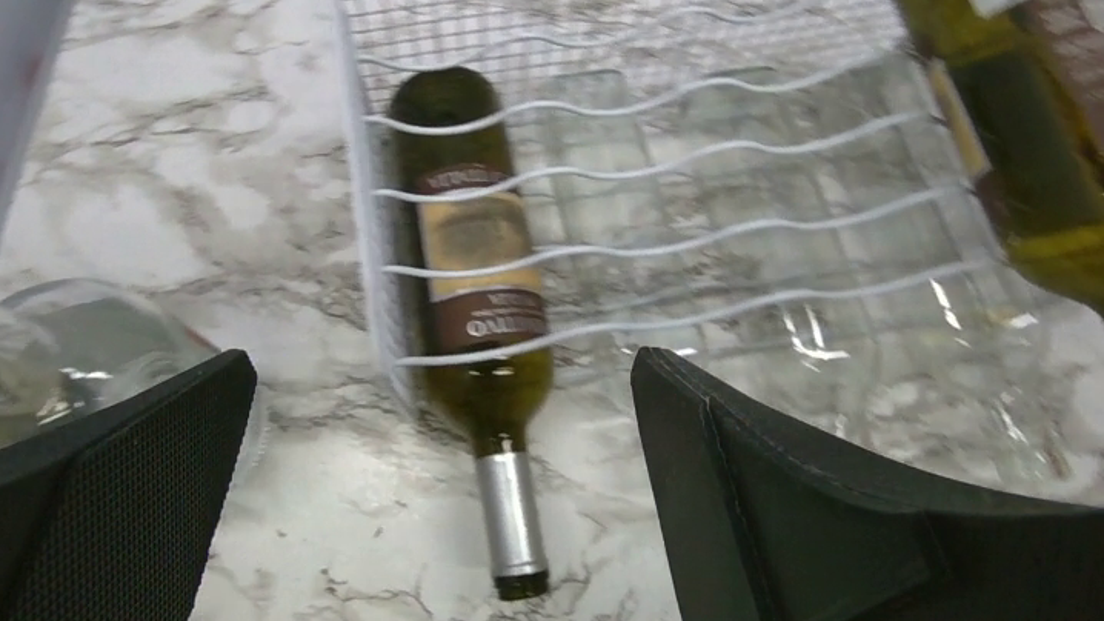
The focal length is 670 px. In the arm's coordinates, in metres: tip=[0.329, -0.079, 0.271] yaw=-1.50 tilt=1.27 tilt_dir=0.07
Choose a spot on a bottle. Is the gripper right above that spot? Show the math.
Bottle: at (483, 312)
Going straight down, the gripper lands at: (459, 483)
Gap right in the picture ≈ 0.013 m
Gap up in the picture ≈ 0.073 m
Picture right, in the arm's axes = (cos(yaw), sin(yaw)) = (cos(-1.50), sin(-1.50)) = (0.071, -0.997)
Picture up, in the arm's axes = (-sin(yaw), cos(yaw)) = (0.997, 0.071)
Move = gap right · picture right + gap up · picture up = 0.013 · (0.071, -0.997) + 0.073 · (0.997, 0.071) = (0.074, -0.008) m
Goal = tip + move = (0.329, -0.079) + (0.074, -0.008) = (0.403, -0.087) m
Distance to move = √(0.074² + (-0.008)²) = 0.074 m
Lined up (within 0.02 m)? 0.074 ≥ 0.02, so no
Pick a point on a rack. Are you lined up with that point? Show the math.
Rack: at (709, 40)
Going straight down, the gripper lands at: (459, 483)
Gap right in the picture ≈ 0.187 m
Gap up in the picture ≈ 0.313 m
Picture right, in the arm's axes = (cos(yaw), sin(yaw)) = (cos(-1.50), sin(-1.50)) = (0.071, -0.997)
Picture up, in the arm's axes = (-sin(yaw), cos(yaw)) = (0.997, 0.071)
Move = gap right · picture right + gap up · picture up = 0.187 · (0.071, -0.997) + 0.313 · (0.997, 0.071) = (0.325, -0.164) m
Goal = tip + move = (0.329, -0.079) + (0.325, -0.164) = (0.654, -0.243) m
Distance to move = √(0.325² + (-0.164)²) = 0.364 m
Lined up (within 0.02 m)? 0.364 ≥ 0.02, so no
